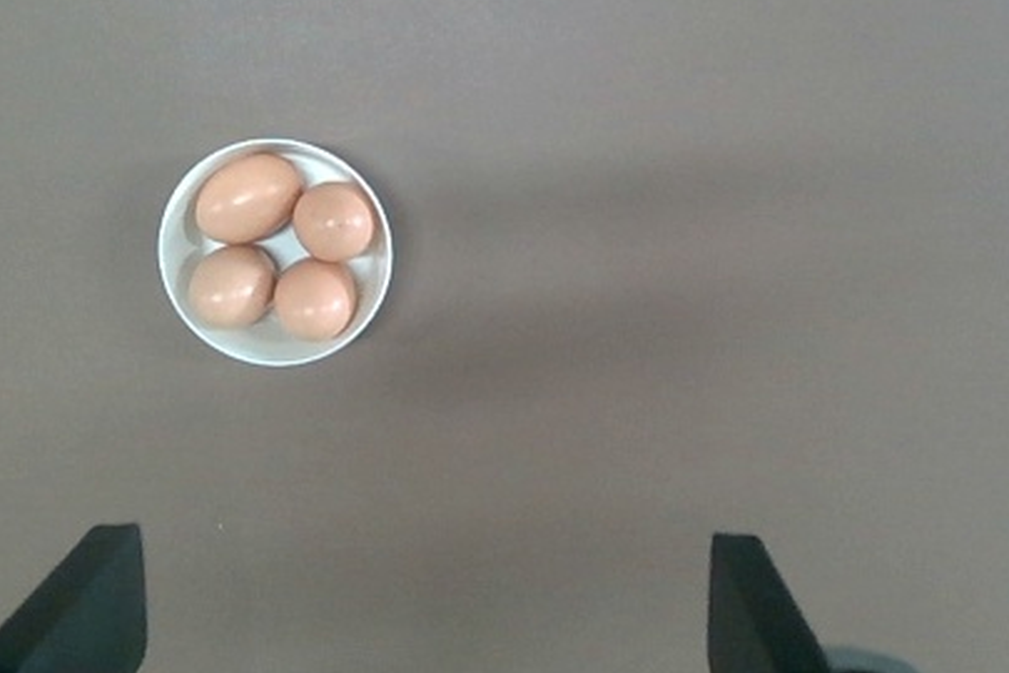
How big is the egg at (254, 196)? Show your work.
Actual span ≈ 5.5 cm
Edge pixels: (201, 223), (296, 175)
Span in pixels = sqrt((296 - 201)^2 + (223 - 175)^2) = 106 px
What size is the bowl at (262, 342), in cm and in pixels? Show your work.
Actual span ≈ 12.2 cm
Edge pixels: (158, 252), (392, 252)
Span in pixels = 392 - 158 = 234 px
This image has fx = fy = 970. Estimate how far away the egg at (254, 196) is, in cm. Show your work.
Depth = focal length * actual span / span in pixels = 970 * 5.5 / 106 = 50.3 cm
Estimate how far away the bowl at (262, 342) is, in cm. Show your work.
Depth = focal length * actual span / span in pixels = 970 * 12.2 / 234 = 50.6 cm
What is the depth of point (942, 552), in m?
0.59
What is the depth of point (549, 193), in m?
0.54
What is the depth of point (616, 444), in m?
0.57
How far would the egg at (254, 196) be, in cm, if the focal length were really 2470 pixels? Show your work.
Depth = focal length * actual span / span in pixels = 2470 * 5.5 / 106 = 128.2 cm
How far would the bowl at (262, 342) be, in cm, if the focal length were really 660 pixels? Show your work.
Depth = focal length * actual span / span in pixels = 660 * 12.2 / 234 = 34.4 cm
